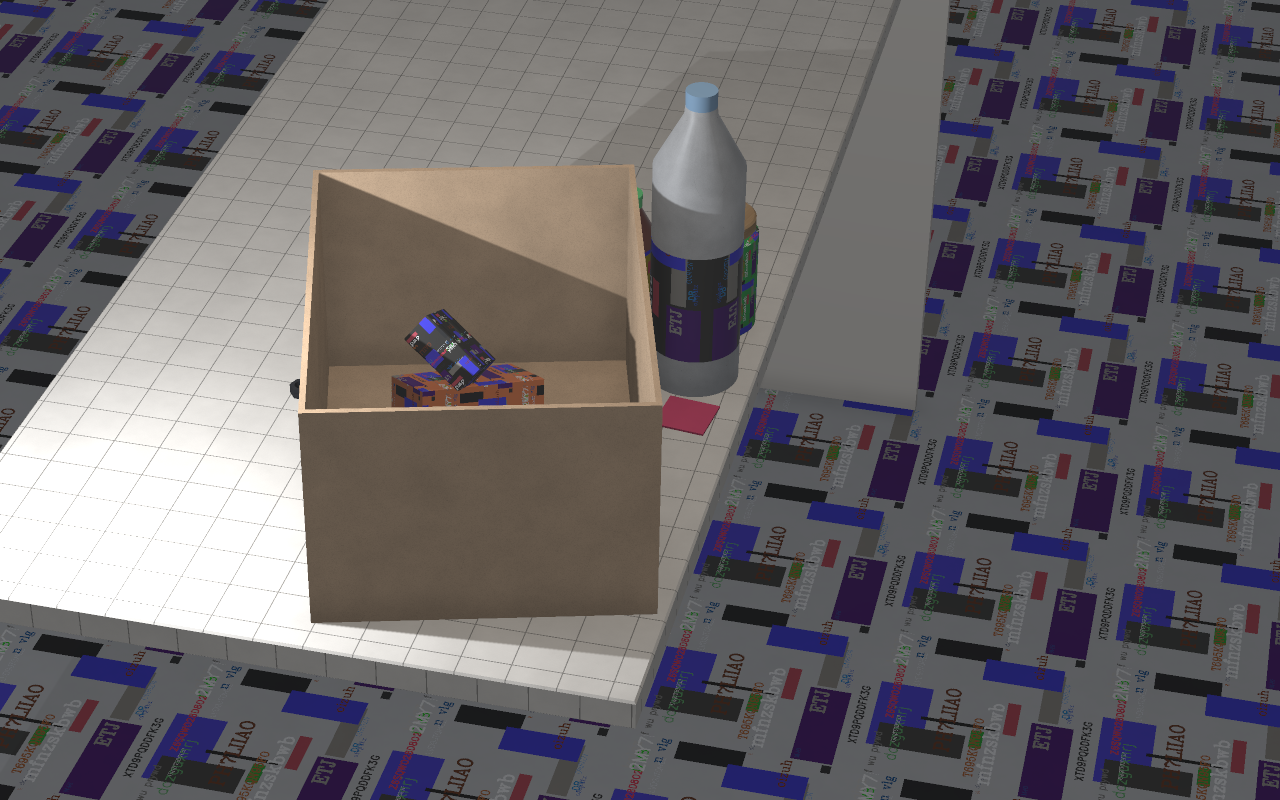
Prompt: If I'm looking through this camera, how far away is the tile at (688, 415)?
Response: 2.79 m

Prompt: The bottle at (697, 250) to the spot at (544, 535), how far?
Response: 0.37 m

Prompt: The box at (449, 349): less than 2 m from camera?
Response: No

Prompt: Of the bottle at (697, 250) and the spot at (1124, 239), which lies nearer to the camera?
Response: The bottle at (697, 250)

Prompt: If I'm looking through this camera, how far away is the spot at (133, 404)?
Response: 2.79 m

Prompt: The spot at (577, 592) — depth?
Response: 2.52 m

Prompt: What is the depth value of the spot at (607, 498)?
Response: 2.47 m

